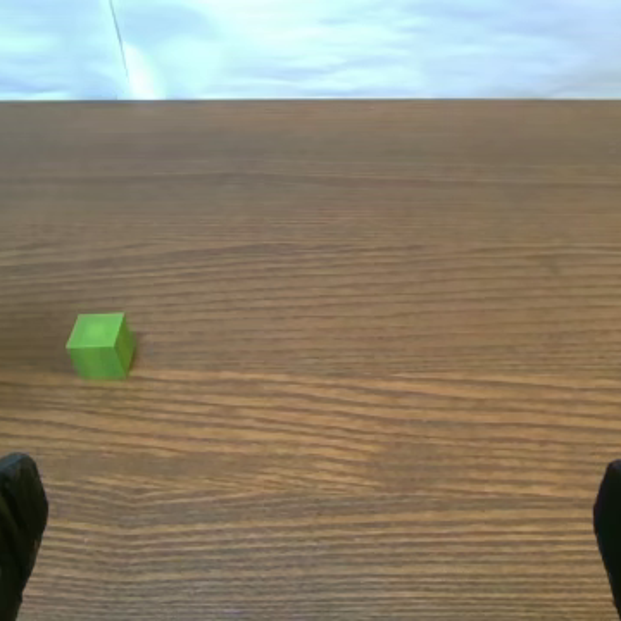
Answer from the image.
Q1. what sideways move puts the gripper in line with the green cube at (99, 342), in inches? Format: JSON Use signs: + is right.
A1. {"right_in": -4.8}

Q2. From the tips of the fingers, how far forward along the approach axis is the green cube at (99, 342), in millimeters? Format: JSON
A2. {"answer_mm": 190}

